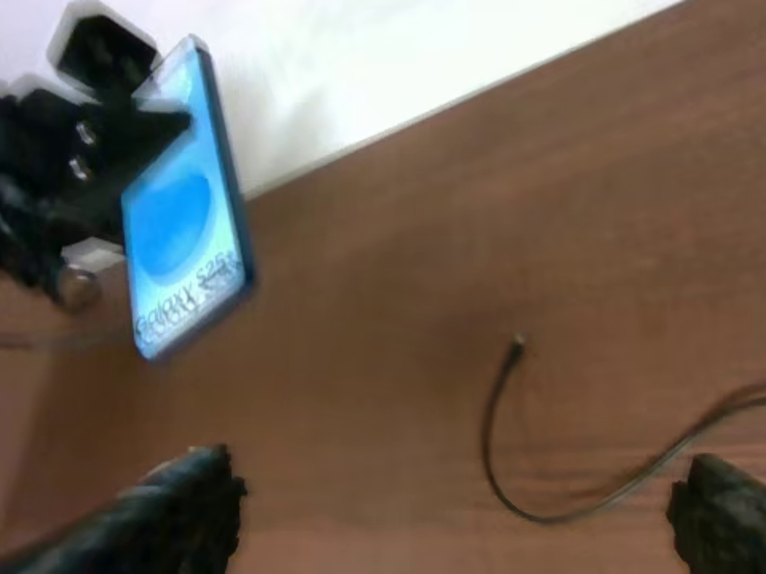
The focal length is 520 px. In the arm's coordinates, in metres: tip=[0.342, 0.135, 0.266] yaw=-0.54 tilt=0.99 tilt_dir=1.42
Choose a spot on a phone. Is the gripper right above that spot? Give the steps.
Phone: at (185, 228)
Going straight down, the gripper lands at: (694, 521)
Gap right in the picture ~ -0.162 m
Gap up in the picture ~ 0.118 m
Picture right, in the arm's axes = (cos(yaw), sin(yaw)) = (cos(-0.54), sin(-0.54)) = (0.858, -0.514)
Picture up, in the arm's axes = (-sin(yaw), cos(yaw)) = (0.514, 0.858)
Move = gap right * picture right + gap up * picture up = -0.162 * (0.858, -0.514) + 0.118 * (0.514, 0.858) = (-0.078, 0.185) m
New position = tip + move = (0.342, 0.135) + (-0.078, 0.185) = (0.264, 0.320) m
Length of the move = sqrt((-0.078)**2 + 0.185**2) = 0.201 m
Lined up (within 0.02 m)? 0.201 >= 0.02, so no
